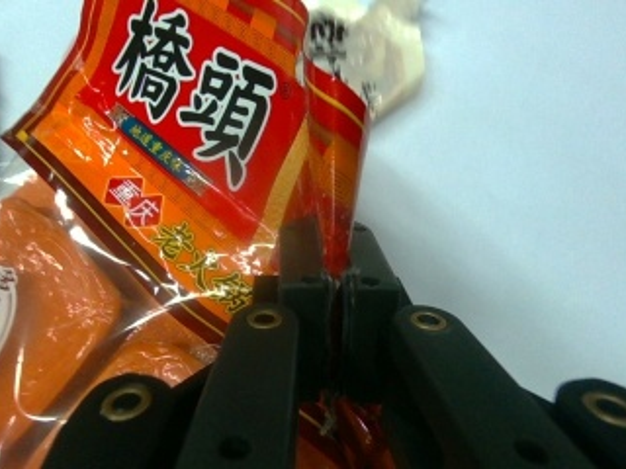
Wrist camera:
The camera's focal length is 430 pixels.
> Work out whether pixel (456, 153) or the foil at (333, 264) is the more distant one.
Pixel (456, 153)
> Work out whether pixel (525, 85) or pixel (175, 149) is the more distant one.
Pixel (525, 85)
> Work out whether pixel (124, 149) or pixel (511, 100) is the more distant one.
Pixel (511, 100)
